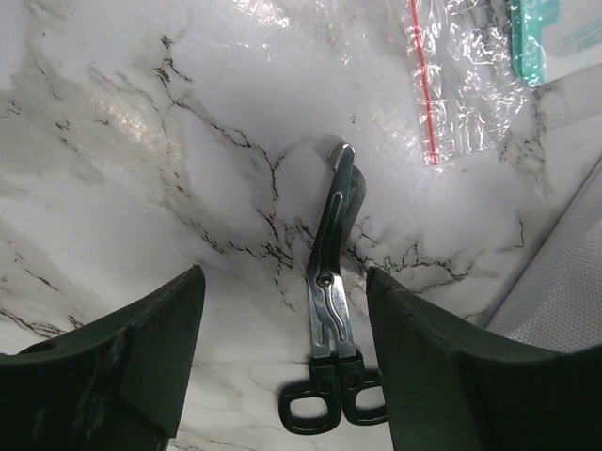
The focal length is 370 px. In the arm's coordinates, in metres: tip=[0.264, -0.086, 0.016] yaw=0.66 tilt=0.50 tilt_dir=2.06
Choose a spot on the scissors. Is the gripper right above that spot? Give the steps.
Scissors: pixel (340, 376)
Going straight down, the gripper lands at: (287, 270)
Error right in the image ≈ 0.024 m
Error up in the image ≈ -0.058 m
Image right, in the arm's axes = (cos(yaw), sin(yaw)) = (cos(0.66), sin(0.66)) = (0.790, 0.613)
Image up, in the arm's axes = (-sin(yaw), cos(yaw)) = (-0.613, 0.790)
Move = error right × image right + error up × image up = 0.024 × (0.790, 0.613) + (-0.058) × (-0.613, 0.790) = (0.055, -0.031) m
New position = tip + move = (0.264, -0.086) + (0.055, -0.031) = (0.319, -0.117) m
Distance to move = √(0.055² + (-0.031)²) = 0.063 m
Lined up (within 0.02 m)? 0.063 ≥ 0.02, so no
